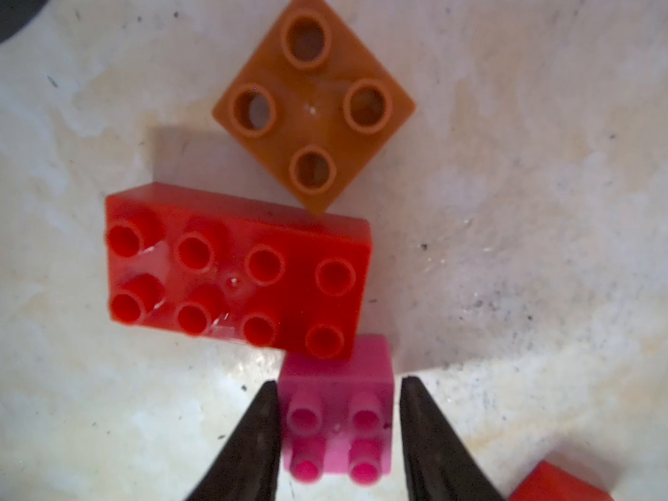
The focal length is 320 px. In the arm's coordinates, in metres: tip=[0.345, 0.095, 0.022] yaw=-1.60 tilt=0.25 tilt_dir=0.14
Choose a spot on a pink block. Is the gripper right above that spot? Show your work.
Pink block: pixel (337, 418)
Spot straight below the gripper: (339, 408)
Error right in the image ≈ 0.001 m
Error up in the image ≈ 0.005 m (as if seen from straight overhead; perspective puts the point's pixel below the landing spot)
Image right, in the arm's axes = (cos(yaw), sin(yaw)) = (cos(-1.60), sin(-1.60)) = (-0.029, -1.000)
Image up, in the arm's axes = (-sin(yaw), cos(yaw)) = (1.000, -0.029)
Move = error right × image right + error up × image up = 0.001 × (-0.029, -1.000) + 0.005 × (1.000, -0.029) = (0.005, -0.001) m
New position = tip + move = (0.345, 0.095) + (0.005, -0.001) = (0.350, 0.094) m
Length of the move = √(0.005² + (-0.001)²) = 0.005 m
Lined up (within 0.02 m)? 0.005 < 0.02, so yes
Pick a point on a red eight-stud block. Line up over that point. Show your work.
Red eight-stud block: pixel (234, 272)
Spot straight below the gripper: (339, 408)
Error right in the image ≈ -0.024 m
Error up in the image ≈ 0.043 m
Image right, in the arm's axes = (cos(yaw), sin(yaw)) = (cos(-1.60), sin(-1.60)) = (-0.029, -1.000)
Image up, in the arm's axes = (-sin(yaw), cos(yaw)) = (1.000, -0.029)
Move = error right × image right + error up × image up = -0.024 × (-0.029, -1.000) + 0.043 × (1.000, -0.029) = (0.044, 0.023) m
New position = tip + move = (0.345, 0.095) + (0.044, 0.023) = (0.389, 0.118) m
Length of the move = √(0.044² + 0.023²) = 0.050 m
Lined up already (within 0.02 m)? 0.050 ≥ 0.02, so no
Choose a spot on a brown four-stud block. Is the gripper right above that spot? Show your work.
Brown four-stud block: pixel (313, 95)
Spot straight below the gripper: (339, 408)
Error right in the image ≈ -0.005 m
Error up in the image ≈ 0.080 m
Image right, in the arm's axes = (cos(yaw), sin(yaw)) = (cos(-1.60), sin(-1.60)) = (-0.029, -1.000)
Image up, in the arm's axes = (-sin(yaw), cos(yaw)) = (1.000, -0.029)
Move = error right × image right + error up × image up = -0.005 × (-0.029, -1.000) + 0.080 × (1.000, -0.029) = (0.080, 0.003) m
New position = tip + move = (0.345, 0.095) + (0.080, 0.003) = (0.425, 0.098) m
Length of the move = √(0.080² + 0.003²) = 0.080 m
Lined up (within 0.02 m)? 0.080 ≥ 0.02, so no
